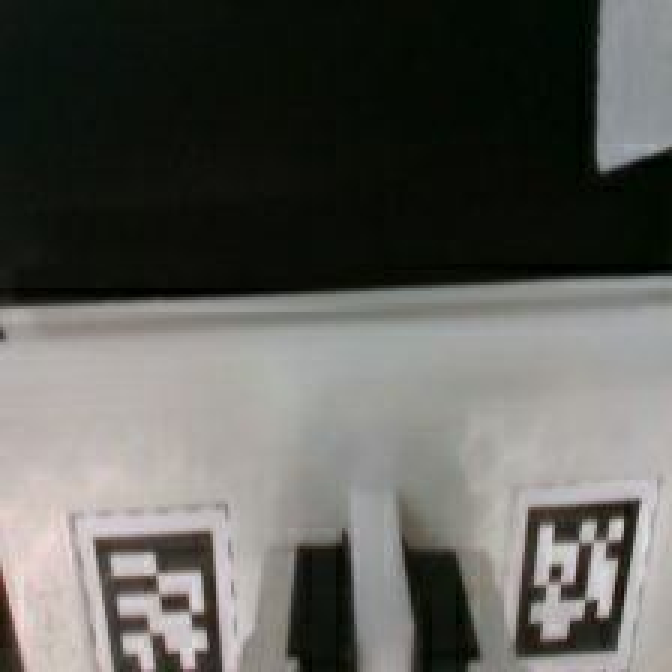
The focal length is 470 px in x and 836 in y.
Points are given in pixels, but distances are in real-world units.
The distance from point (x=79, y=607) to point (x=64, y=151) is 6.2 centimetres.
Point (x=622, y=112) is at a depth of 8.6 centimetres.
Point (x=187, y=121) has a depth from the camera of 8.6 centimetres.
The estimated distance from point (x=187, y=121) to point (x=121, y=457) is 4.6 centimetres.
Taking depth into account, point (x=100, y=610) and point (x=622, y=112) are 12.6 centimetres apart.
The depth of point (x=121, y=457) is 10.4 centimetres.
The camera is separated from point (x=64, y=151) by 8.6 centimetres.
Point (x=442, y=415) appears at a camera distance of 10.4 centimetres.
